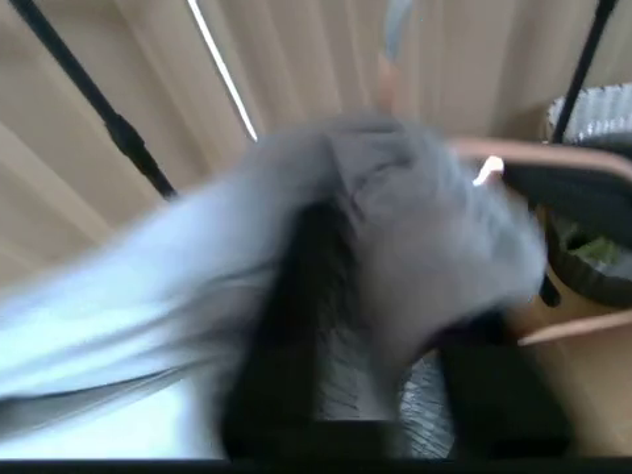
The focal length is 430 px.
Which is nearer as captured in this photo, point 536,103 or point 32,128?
point 32,128

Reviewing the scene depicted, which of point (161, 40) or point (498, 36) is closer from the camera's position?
point (161, 40)

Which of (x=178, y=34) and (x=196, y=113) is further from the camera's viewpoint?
(x=196, y=113)

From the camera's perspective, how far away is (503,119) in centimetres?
114.5

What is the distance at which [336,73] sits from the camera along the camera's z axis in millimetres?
891

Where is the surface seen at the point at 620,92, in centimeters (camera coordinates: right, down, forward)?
(65.6, -31.1, 89.5)

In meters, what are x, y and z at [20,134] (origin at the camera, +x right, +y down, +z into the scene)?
(-0.549, -0.189, 0.813)

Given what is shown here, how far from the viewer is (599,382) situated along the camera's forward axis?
0.997m

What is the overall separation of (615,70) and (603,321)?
0.676 m

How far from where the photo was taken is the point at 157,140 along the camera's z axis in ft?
3.021

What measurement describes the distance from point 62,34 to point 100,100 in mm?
282

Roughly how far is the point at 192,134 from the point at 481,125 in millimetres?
744

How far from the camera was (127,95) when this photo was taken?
0.820 m

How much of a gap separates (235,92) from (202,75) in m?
0.070

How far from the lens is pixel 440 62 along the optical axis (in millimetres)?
942

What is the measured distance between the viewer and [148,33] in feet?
2.480

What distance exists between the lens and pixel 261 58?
0.831 metres

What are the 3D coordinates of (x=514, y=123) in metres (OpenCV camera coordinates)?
(0.549, -0.317, 1.173)

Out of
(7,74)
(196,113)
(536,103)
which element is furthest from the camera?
(536,103)

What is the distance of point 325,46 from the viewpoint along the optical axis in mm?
829

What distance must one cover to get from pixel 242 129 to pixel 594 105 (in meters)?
0.773

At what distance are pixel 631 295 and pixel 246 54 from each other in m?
1.038

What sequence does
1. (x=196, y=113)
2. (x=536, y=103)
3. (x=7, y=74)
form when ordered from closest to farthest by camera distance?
1. (x=7, y=74)
2. (x=196, y=113)
3. (x=536, y=103)
